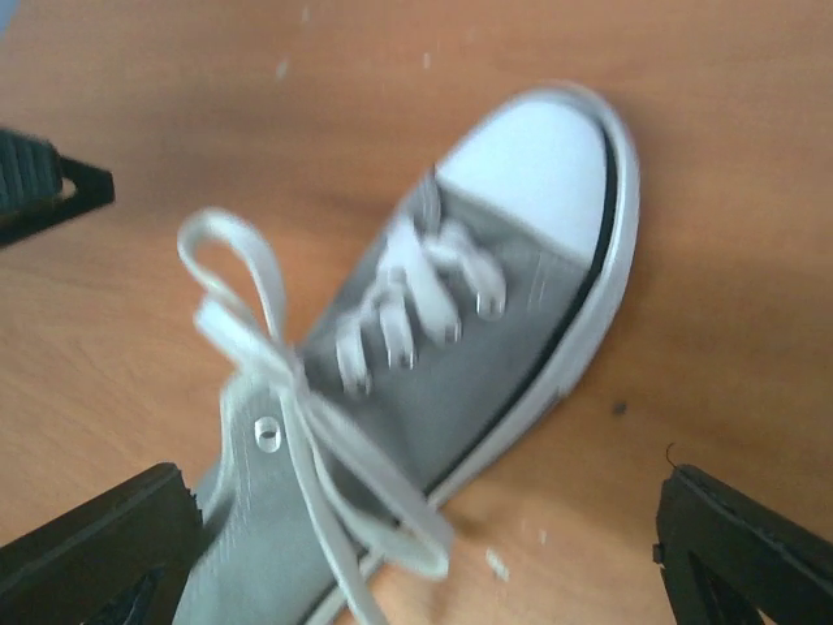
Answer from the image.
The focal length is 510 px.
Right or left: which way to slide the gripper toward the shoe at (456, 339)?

Right

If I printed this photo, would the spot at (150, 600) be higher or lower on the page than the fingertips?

Lower

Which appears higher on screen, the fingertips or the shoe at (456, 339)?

The shoe at (456, 339)

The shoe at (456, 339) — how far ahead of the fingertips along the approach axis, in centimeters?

7.1 centimeters

